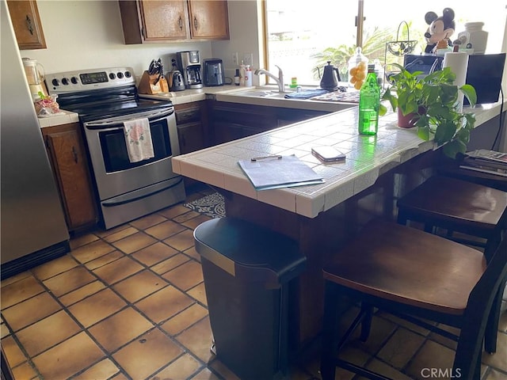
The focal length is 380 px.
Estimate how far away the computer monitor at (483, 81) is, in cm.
206.4
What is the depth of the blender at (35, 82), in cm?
267.0
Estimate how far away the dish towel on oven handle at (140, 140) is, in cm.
288.1
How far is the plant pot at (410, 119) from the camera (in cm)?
164.7
